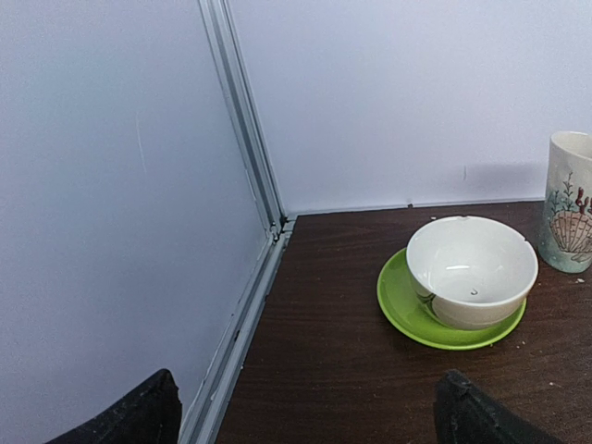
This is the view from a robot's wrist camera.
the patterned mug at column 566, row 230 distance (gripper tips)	0.31 meters
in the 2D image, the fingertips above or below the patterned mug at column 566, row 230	below
